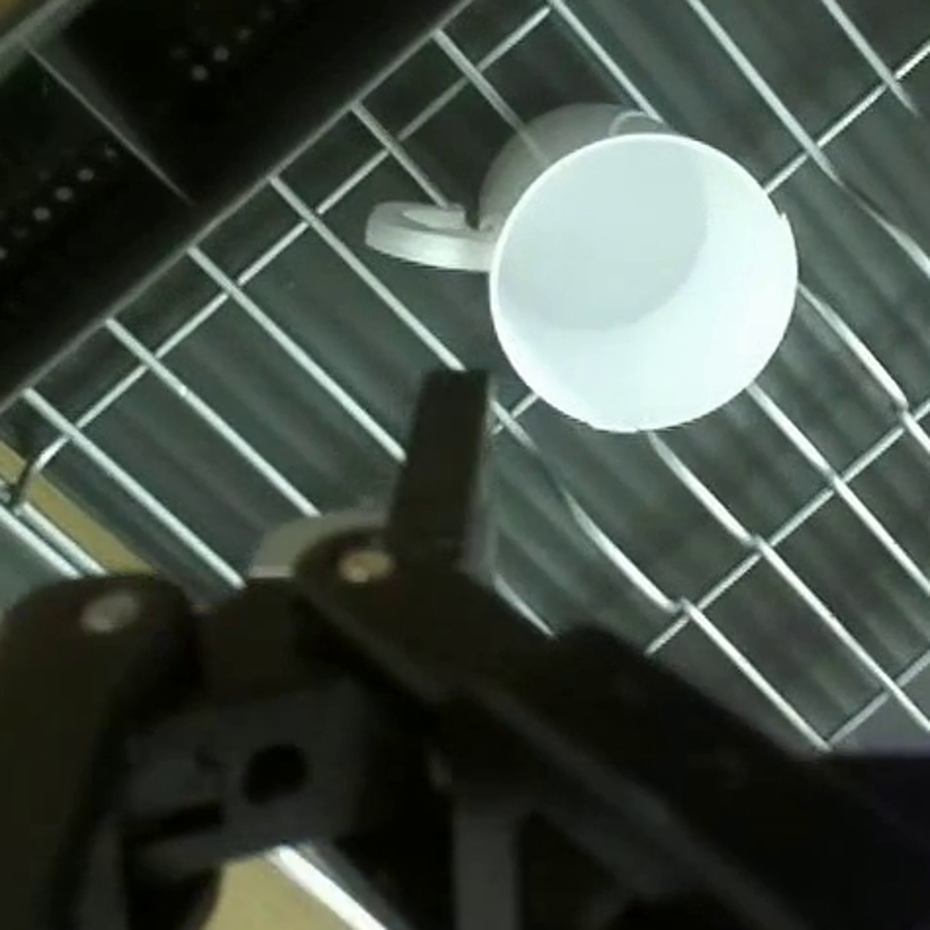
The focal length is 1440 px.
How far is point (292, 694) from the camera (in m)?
0.111
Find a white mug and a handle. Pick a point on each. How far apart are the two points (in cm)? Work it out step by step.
White mug: pixel (629, 247), depth ≈ 34.7 cm
Handle: pixel (419, 232), depth ≈ 34.0 cm
Difference across the image ≈ 5.0 cm
Depth difference = 34.7 − 34.0 = 0.7 cm
Straight-line distance = √(difference across the image² + depth difference²) = √(5.0² + 0.7²) = 5.0 cm
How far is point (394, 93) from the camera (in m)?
0.410
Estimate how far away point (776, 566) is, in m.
0.476
